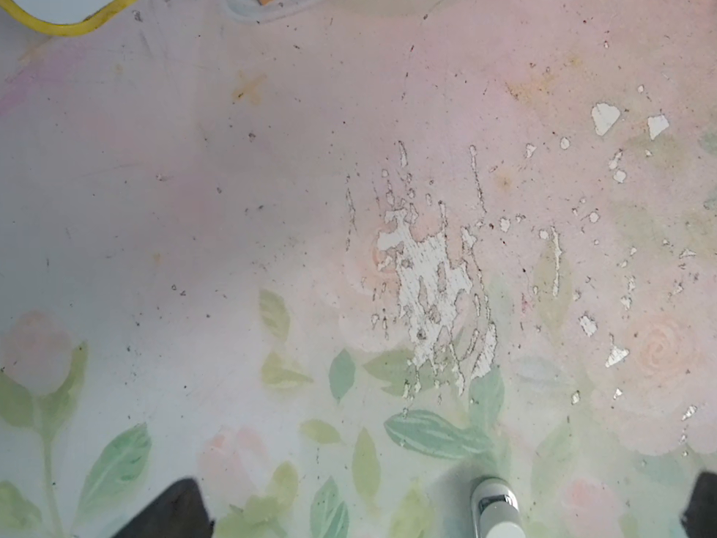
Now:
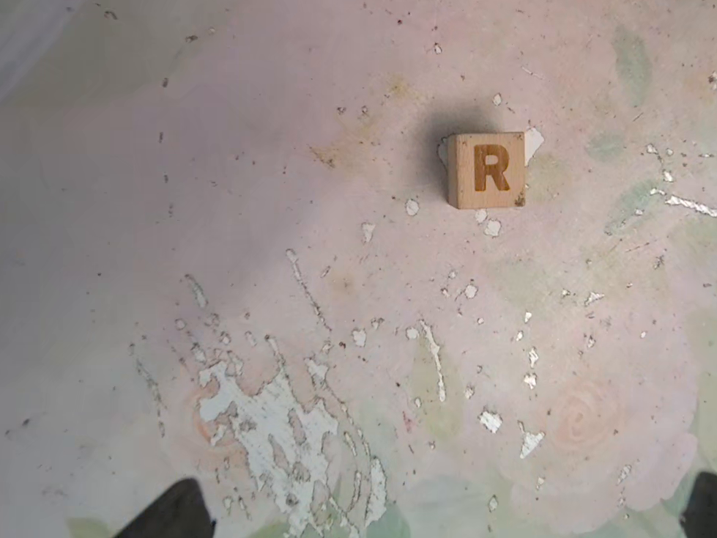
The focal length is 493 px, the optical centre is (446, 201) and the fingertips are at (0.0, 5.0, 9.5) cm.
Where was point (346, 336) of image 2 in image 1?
[496, 220]
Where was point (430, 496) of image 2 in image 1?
[527, 371]
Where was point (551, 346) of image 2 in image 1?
[647, 280]
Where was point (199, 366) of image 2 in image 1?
[388, 207]
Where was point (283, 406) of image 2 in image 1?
[436, 257]
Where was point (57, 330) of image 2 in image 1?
[304, 151]
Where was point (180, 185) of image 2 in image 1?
[414, 81]
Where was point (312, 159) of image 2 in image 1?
[504, 90]
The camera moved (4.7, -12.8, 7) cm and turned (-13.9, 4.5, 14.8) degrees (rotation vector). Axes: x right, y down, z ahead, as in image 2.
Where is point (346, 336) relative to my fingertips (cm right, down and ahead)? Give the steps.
In image 1: (496, 220)
Lens distortion: small
With the camera's turn undone = (496, 220) rotated by (13.9, -4.5, -14.8) degrees = (446, 92)
Parallax in y = 92 − 336 = -244 px
Pixels from centre = 92 − 201 = -109 px
Depth = (focal length × move down − pixels from centre × move ahead) ÷ parallax = (493 × (-12.8) − (-109) × 7) ÷ (-244) = (-6310.4 − (-763)) ÷ (-244) = -5547.4 ÷ (-244) = 22.7 cm
Right of the camera ≈ -4.6 cm
Down from the camera ≈ 5.8 cm
From the fingertips = (right, down, depth) − fingertips = (-4.6, 5.8, 22.7) − (0.0, 5.0, 9.5) = (-4.6, 0.8, 13.2) cm
Would closing now pinch that exact spot? no
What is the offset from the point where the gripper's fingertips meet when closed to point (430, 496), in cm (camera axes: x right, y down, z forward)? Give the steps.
In image 1: (527, 371)
Lens distortion: small
With the camera's turn undone = (527, 371) rotated by (13.9, -4.5, -14.8) degrees = (508, 226)
Parallax in y = 226 − 496 = -270 px
Pixels from centre = 226 − 201 = 25 px
Depth = (focal length × move down − pixels from centre × move ahead) ÷ parallax = (493 × (-12.8) − 25 × 7) ÷ (-270) = (-6310.4 − 175) ÷ (-270) = -6485.4 ÷ (-270) = 24.0 cm
Right of the camera ≈ -0.7 cm
Down from the camera ≈ 13.4 cm
From the fingertips = (right, down, depth) − fingertips = (-0.7, 13.4, 24.0) − (0.0, 5.0, 9.5) = (-0.7, 8.4, 14.5) cm
Would closing now pinch that exact spot? no
